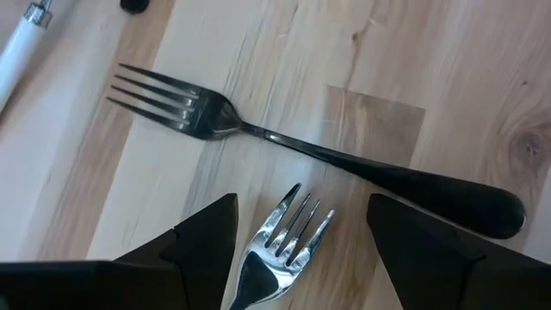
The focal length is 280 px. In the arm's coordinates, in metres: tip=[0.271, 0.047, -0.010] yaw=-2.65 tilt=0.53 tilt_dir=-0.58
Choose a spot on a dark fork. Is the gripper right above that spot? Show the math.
Dark fork: at (345, 159)
Going straight down, the gripper lands at: (304, 206)
Error right in the image ≈ 0.017 m
Error up in the image ≈ 0.017 m
Image right, in the arm's axes = (cos(yaw), sin(yaw)) = (cos(-2.65), sin(-2.65)) = (-0.882, -0.472)
Image up, in the arm's axes = (-sin(yaw), cos(yaw)) = (0.472, -0.882)
Move = error right × image right + error up × image up = 0.017 × (-0.882, -0.472) + 0.017 × (0.472, -0.882) = (-0.007, -0.023) m
Goal = tip + move = (0.271, 0.047) + (-0.007, -0.023) = (0.264, 0.024) m
Distance to move = √((-0.007)² + (-0.023)²) = 0.024 m
Lined up (within 0.02 m)? 0.024 ≥ 0.02, so no
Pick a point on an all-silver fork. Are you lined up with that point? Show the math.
All-silver fork: at (284, 269)
Going straight down, the gripper lands at: (304, 206)
Error right in the image ≈ -0.006 m
Error up in the image ≈ -0.023 m
Image right, in the arm's axes = (cos(yaw), sin(yaw)) = (cos(-2.65), sin(-2.65)) = (-0.882, -0.472)
Image up, in the arm's axes = (-sin(yaw), cos(yaw)) = (0.472, -0.882)
Move = error right × image right + error up × image up = -0.006 × (-0.882, -0.472) + (-0.023) × (0.472, -0.882) = (-0.006, 0.023) m
Goal = tip + move = (0.271, 0.047) + (-0.006, 0.023) = (0.265, 0.070) m
Distance to move = √((-0.006)² + 0.023²) = 0.024 m
Lined up (within 0.02 m)? 0.024 ≥ 0.02, so no
